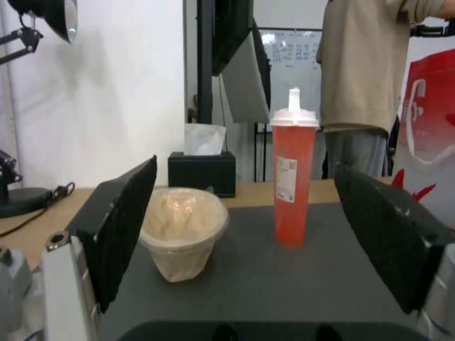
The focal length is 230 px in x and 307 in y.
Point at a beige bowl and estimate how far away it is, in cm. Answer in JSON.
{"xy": [185, 219], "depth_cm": 44.5}
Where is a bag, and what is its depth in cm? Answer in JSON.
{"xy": [424, 168], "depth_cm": 49.7}
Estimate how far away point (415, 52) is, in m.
2.534
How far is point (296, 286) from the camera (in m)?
0.331
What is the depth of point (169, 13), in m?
0.766
